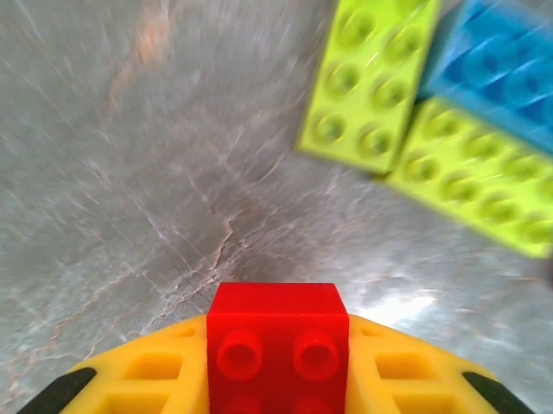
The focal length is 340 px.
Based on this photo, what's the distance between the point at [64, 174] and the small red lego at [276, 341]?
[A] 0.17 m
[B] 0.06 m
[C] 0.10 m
C
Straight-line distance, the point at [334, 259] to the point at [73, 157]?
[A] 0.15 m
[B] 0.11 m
B
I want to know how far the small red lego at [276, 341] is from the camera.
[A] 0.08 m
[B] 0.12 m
A
